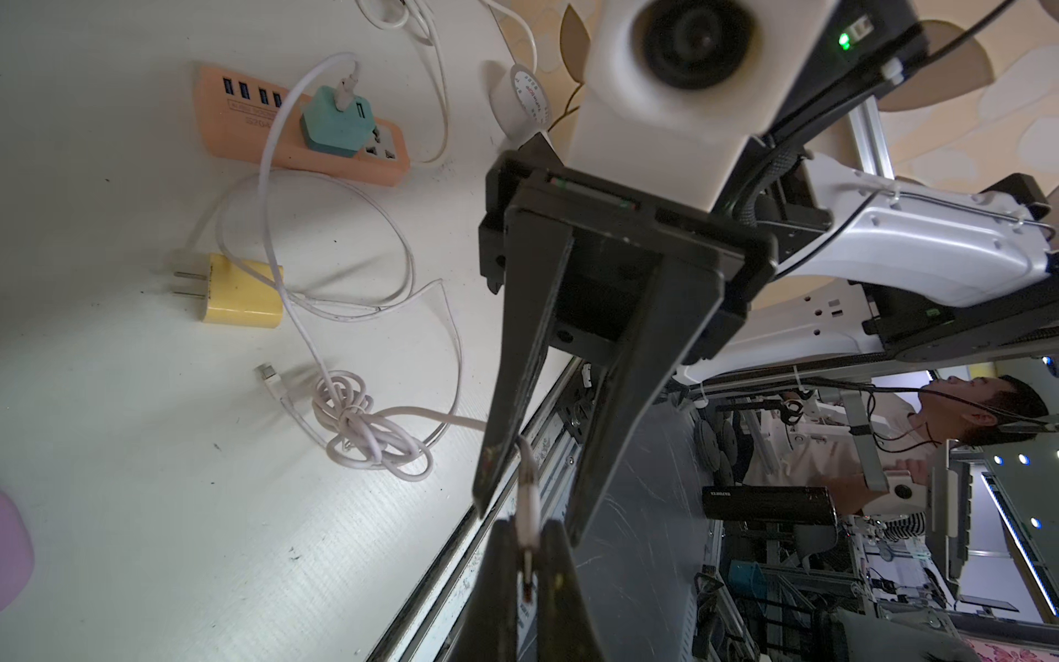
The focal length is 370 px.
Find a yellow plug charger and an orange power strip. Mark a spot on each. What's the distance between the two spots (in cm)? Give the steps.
Yellow plug charger: at (244, 302), depth ≈ 24.6 cm
Orange power strip: at (237, 102), depth ≈ 26.6 cm
Offset in the image plane ≈ 13.8 cm
Depth offset = 26.6 - 24.6 = 2.0 cm
Total distance = √(offset in the image plane² + depth offset²) = √(13.8² + 2.0²) = 13.9 cm
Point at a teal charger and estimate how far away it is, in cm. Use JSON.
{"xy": [336, 132], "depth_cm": 28.7}
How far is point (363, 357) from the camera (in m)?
0.324
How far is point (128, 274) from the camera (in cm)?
22.7
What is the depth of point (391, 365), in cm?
34.2
